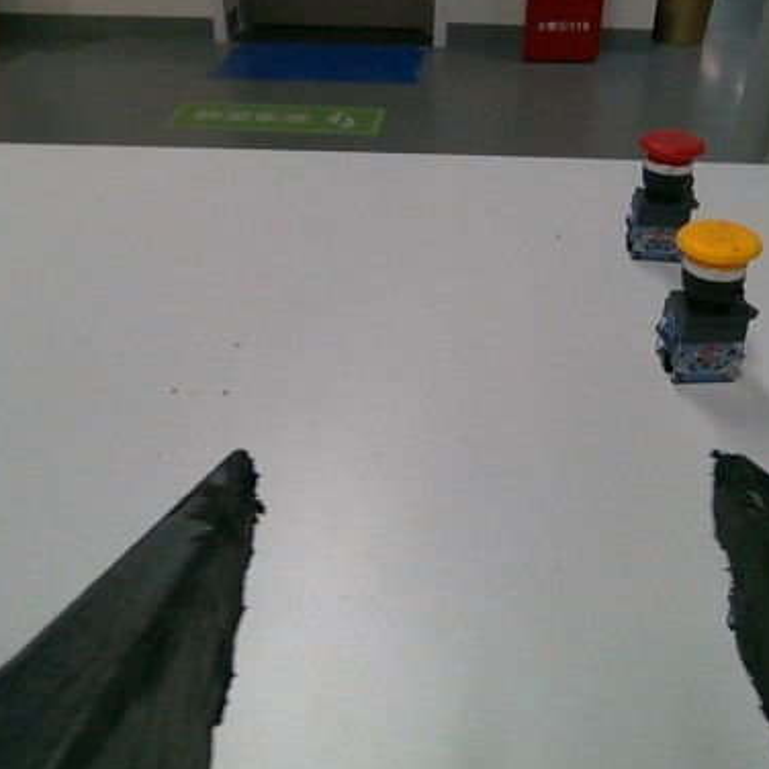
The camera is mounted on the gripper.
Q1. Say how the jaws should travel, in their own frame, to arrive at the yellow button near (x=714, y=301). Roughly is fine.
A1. 5in to the right, then 5in down, then 10in forward

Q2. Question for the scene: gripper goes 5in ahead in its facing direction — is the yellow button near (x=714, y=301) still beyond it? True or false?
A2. true

